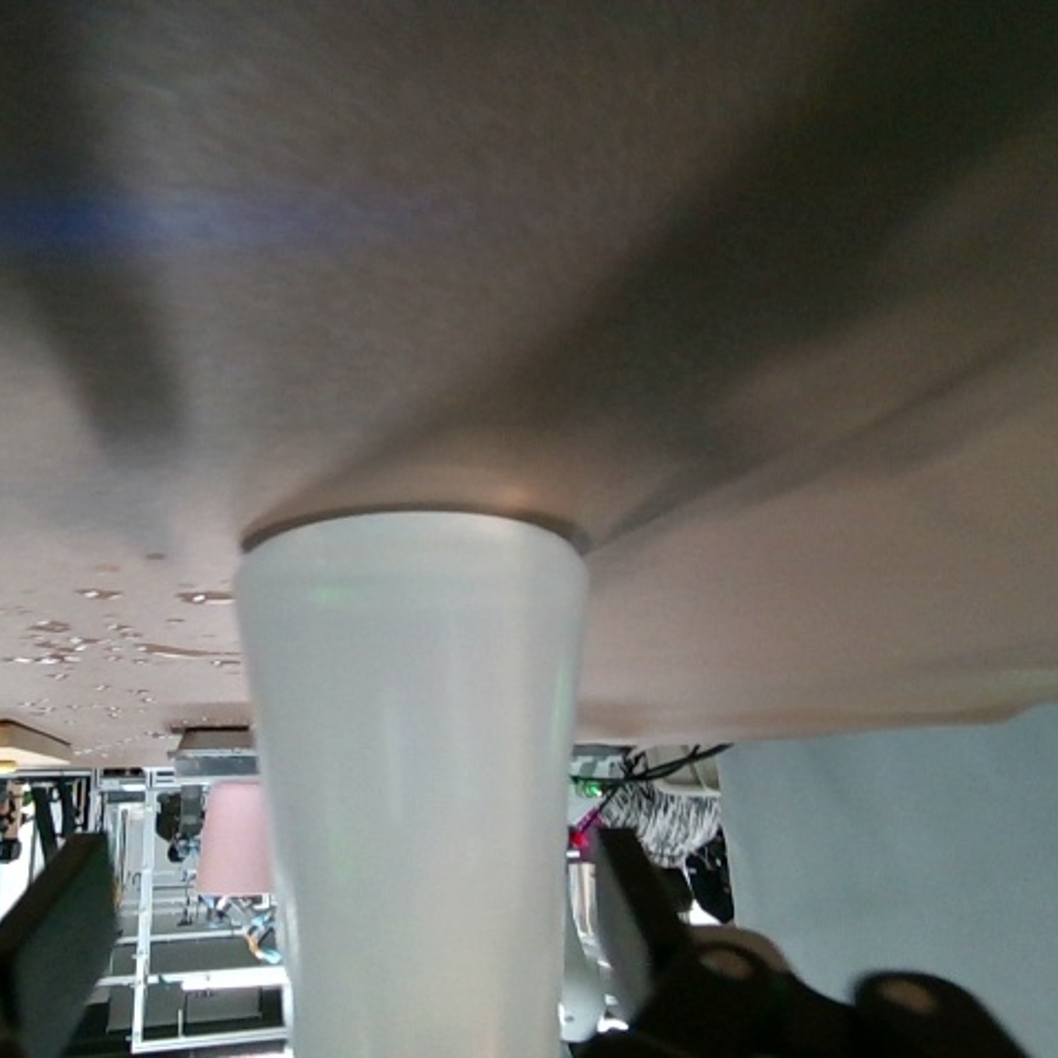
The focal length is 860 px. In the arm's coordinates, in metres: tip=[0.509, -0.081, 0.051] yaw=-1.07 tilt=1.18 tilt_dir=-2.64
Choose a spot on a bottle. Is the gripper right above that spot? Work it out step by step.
Bottle: at (408, 750)
Spot straight below the gripper: (358, 562)
Offset right in the image ≈ 0.010 m
Offset up in the image ≈ 0.026 m (measured parallel to the ground, though from here the point appears below the landing spot)
Image right, in the arm's axes = (cos(yaw), sin(yaw)) = (cos(-1.07), sin(-1.07)) = (0.480, -0.877)
Image up, in the arm's axes = (-sin(yaw), cos(yaw)) = (0.877, 0.480)
Move = offset right · image right + offset up · image up = 0.010 · (0.480, -0.877) + 0.026 · (0.877, 0.480) = (0.028, 0.004) m
New position = tip + move = (0.509, -0.081) + (0.028, 0.004) = (0.537, -0.077) m
Distance to move = √(0.028² + 0.004²) = 0.028 m
Lined up (within 0.02 m)? 0.028 ≥ 0.02, so no
